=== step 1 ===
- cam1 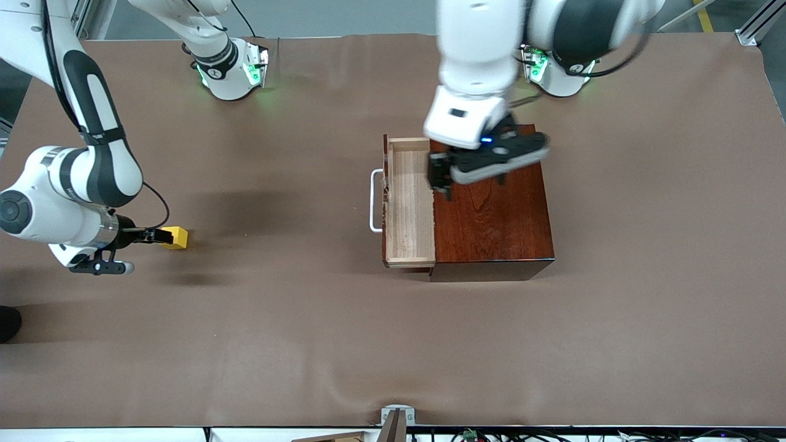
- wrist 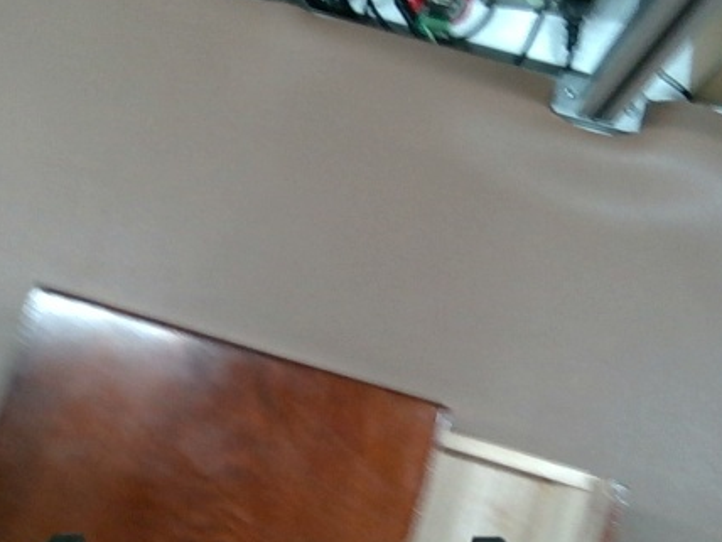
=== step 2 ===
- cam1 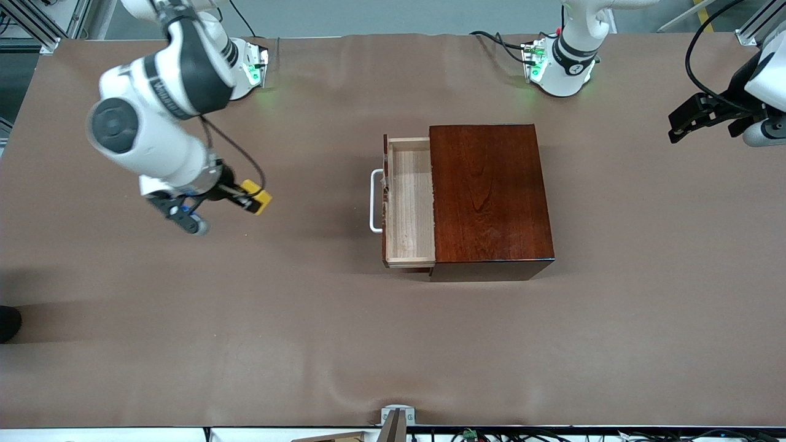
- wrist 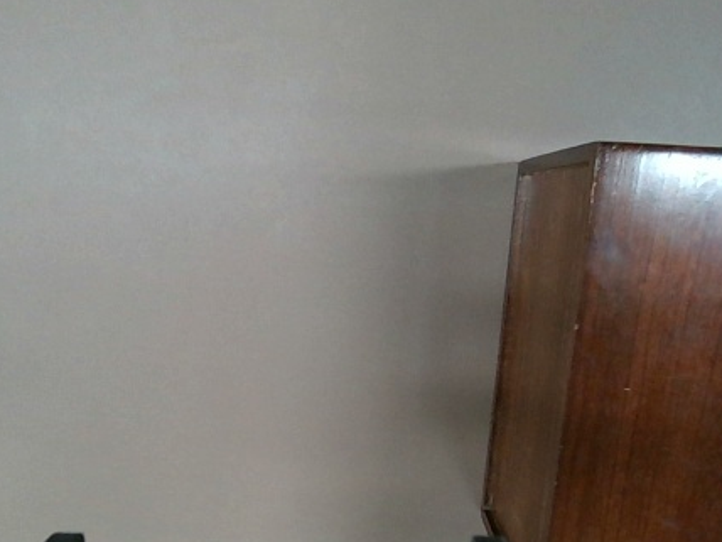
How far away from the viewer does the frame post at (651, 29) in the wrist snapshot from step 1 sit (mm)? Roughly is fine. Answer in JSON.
{"value_mm": 488}
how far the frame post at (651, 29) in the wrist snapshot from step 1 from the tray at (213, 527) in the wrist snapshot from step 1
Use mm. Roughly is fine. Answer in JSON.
{"value_mm": 447}
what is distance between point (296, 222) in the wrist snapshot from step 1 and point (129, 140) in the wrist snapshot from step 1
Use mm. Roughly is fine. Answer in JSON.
{"value_mm": 183}
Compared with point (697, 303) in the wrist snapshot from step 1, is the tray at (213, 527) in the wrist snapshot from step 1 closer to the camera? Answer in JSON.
{"value": true}
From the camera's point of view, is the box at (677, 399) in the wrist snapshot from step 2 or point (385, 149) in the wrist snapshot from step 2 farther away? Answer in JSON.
{"value": "point (385, 149) in the wrist snapshot from step 2"}
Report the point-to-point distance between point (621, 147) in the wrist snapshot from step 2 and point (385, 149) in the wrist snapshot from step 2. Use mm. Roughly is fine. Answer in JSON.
{"value_mm": 251}
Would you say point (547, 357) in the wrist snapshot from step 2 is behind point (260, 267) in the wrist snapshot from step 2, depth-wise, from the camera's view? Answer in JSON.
{"value": false}
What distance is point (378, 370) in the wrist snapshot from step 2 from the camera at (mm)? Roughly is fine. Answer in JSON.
{"value_mm": 635}
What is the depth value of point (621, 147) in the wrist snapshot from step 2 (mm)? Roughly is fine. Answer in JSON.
{"value_mm": 405}
